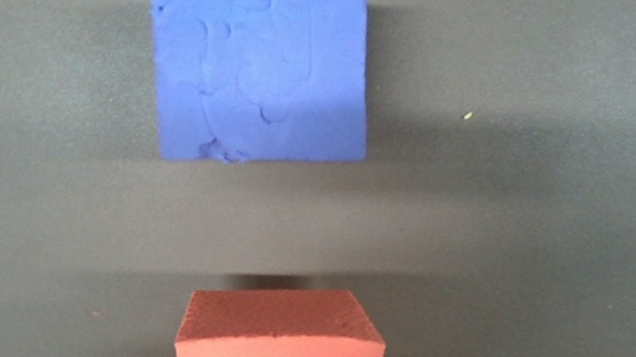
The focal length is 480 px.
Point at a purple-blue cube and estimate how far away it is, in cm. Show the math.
Location: (259, 27)
Edge pixels: (154, 53), (365, 53)
Size in pixels = 365 - 154 = 211 px
True size ≈ 6.0 cm
Distance from the camera = focal length * true size / size in pixels = 480 * 6.0 / 211 = 13.6 cm
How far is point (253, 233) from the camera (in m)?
0.210
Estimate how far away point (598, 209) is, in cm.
20.8
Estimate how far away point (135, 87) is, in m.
0.196
